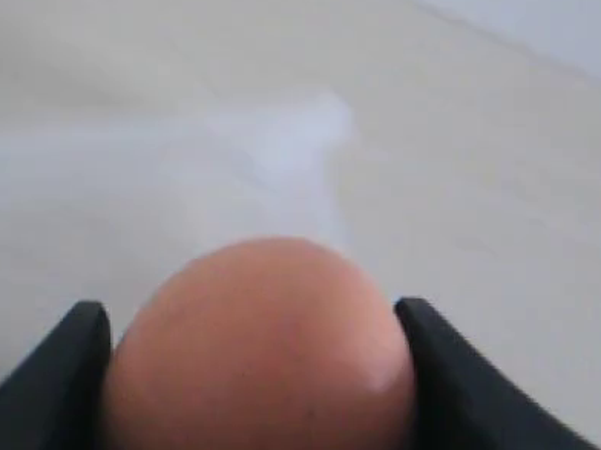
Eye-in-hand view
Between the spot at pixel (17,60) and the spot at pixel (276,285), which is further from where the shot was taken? The spot at pixel (17,60) is further away.
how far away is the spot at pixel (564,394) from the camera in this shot 41.5 centimeters, roughly.
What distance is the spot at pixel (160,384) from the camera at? The spot at pixel (160,384) sits about 8.8 centimeters away.
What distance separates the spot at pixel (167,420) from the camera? 8.6 centimeters or so.
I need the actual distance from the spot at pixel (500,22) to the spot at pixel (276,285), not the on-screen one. It's about 42.7 centimeters.
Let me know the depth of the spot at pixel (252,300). I'd say 9.0 centimeters.
